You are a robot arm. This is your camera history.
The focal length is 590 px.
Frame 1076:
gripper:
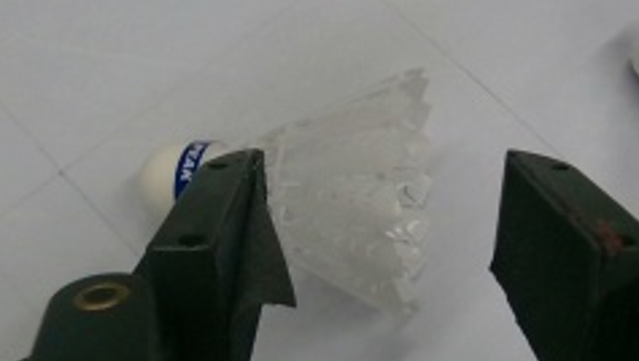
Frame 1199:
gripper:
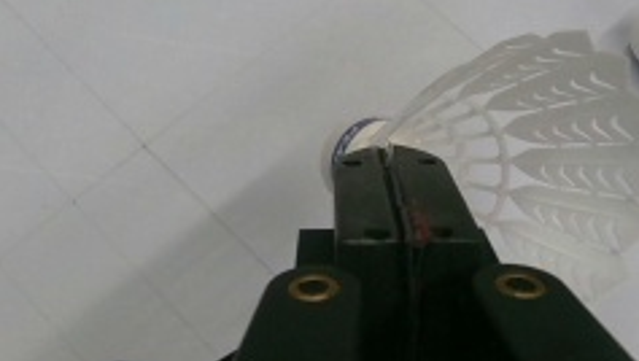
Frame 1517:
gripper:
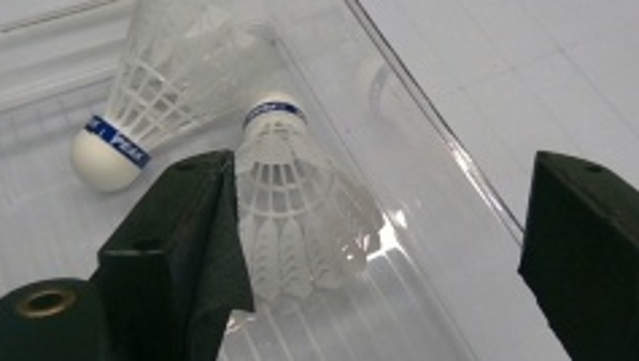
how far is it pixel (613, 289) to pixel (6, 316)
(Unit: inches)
3 inches
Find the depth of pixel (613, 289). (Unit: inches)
3 inches
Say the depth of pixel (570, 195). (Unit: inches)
4 inches
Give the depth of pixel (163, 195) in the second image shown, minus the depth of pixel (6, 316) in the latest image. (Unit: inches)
7 inches
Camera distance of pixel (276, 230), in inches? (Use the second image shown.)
10 inches
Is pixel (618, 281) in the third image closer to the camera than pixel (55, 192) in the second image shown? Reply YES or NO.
YES
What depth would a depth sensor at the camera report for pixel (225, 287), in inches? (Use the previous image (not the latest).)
9 inches
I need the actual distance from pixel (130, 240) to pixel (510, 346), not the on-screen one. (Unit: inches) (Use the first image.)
6 inches
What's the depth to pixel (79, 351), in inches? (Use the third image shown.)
3 inches
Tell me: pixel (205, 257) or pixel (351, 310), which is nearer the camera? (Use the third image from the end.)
pixel (205, 257)
